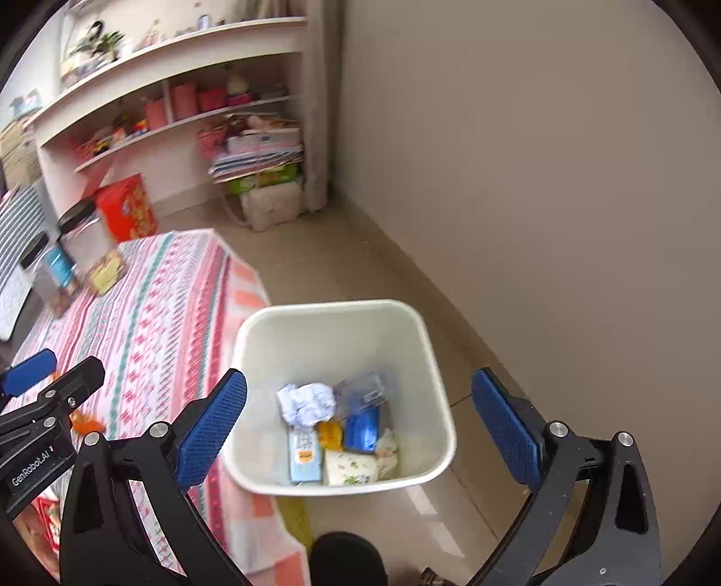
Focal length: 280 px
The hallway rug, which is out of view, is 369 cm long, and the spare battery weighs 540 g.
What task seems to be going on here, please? Possibly putting rubbish in a bin
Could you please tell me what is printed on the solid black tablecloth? The tablecloth isn't solid black; it has a colourful striped pattern with pink, white and green.
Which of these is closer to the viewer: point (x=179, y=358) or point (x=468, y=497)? It's point (x=179, y=358).
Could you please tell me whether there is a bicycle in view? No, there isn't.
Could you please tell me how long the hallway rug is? 369 cm
